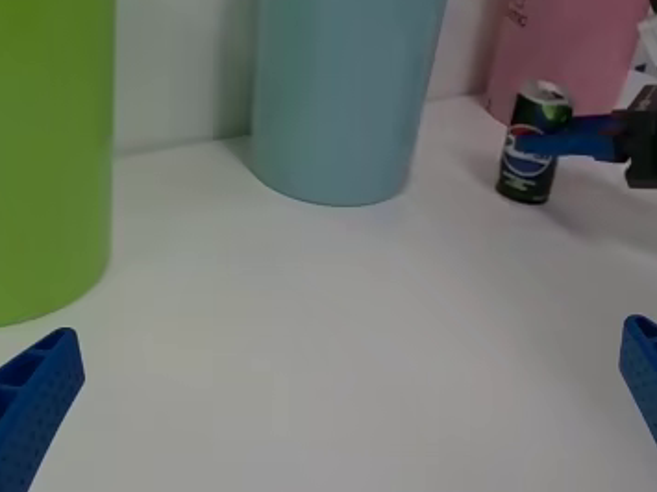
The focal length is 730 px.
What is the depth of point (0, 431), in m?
0.117
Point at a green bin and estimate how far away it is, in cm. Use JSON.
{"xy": [13, 37], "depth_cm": 34.5}
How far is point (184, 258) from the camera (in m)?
0.491
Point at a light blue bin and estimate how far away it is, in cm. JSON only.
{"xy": [347, 30], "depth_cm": 50.6}
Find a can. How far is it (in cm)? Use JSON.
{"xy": [541, 108], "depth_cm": 57.2}
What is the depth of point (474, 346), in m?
0.443
